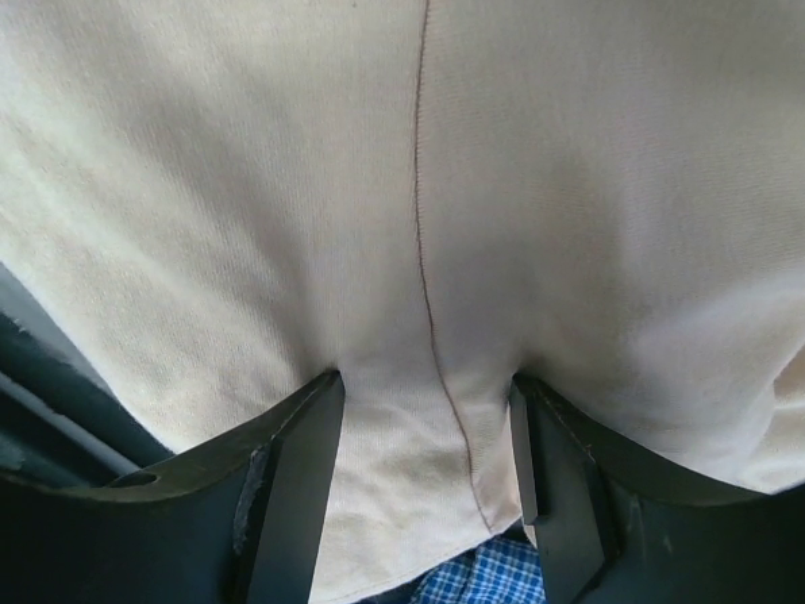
how much distance between gripper fingers and the tan cloth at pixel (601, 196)
A rough figure will do.
3 inches
